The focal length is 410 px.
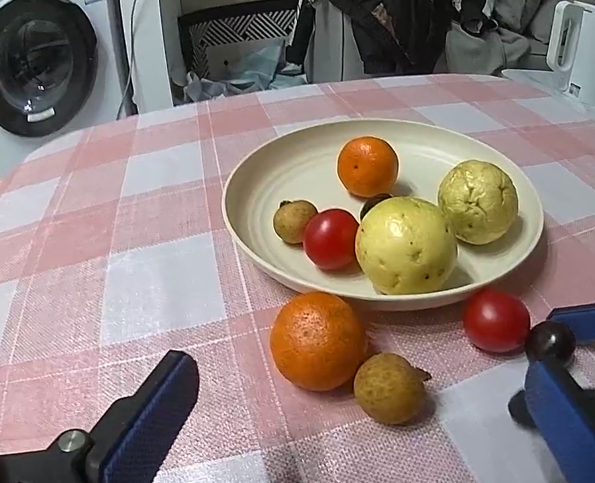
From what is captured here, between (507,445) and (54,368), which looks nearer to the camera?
(507,445)

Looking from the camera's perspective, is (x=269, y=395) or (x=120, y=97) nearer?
(x=269, y=395)

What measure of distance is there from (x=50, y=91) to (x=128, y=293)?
4.308 feet

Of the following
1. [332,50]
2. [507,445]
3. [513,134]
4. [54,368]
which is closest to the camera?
[507,445]

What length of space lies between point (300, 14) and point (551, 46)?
2.991 ft

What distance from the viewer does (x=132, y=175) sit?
1.122 feet

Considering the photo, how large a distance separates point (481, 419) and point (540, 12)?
1.72 metres

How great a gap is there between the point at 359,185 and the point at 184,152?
0.608ft

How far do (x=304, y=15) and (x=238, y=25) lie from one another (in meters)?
0.46

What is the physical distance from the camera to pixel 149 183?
1.074 feet

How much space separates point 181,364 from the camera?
0.11m

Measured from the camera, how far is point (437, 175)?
288 millimetres

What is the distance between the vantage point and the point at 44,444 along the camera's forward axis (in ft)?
0.50

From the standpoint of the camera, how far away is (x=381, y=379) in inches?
5.66

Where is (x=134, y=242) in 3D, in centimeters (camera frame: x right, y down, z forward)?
(-11.3, 0.1, 26.6)

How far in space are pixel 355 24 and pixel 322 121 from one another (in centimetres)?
72.6

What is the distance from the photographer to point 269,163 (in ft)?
0.97

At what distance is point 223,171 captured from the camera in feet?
1.08

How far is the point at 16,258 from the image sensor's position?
263 millimetres

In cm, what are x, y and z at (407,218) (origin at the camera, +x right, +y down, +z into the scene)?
(4.9, -1.0, 17.7)

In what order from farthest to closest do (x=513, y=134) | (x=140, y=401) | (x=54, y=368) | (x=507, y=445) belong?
(x=513, y=134), (x=54, y=368), (x=507, y=445), (x=140, y=401)

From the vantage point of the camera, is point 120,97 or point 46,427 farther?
point 120,97

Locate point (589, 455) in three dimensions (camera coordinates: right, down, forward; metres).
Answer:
(0.059, 0.046, 0.060)
